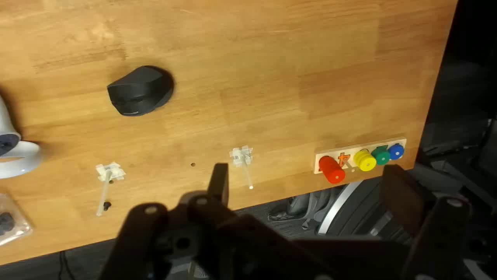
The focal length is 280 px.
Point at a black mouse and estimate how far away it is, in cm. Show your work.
Pixel: (140, 91)
Opposite edges: (114, 106), (171, 75)
Span in pixels = sqrt((171 - 114)**2 + (106 - 75)**2) = 65 px
Real span ~ 10.2 cm
Distance = focal length * real span / span in pixels = 280 * 10.2 / 65 = 43.9 cm
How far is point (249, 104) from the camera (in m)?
0.524
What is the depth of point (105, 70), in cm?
44.3
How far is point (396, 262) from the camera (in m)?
0.085
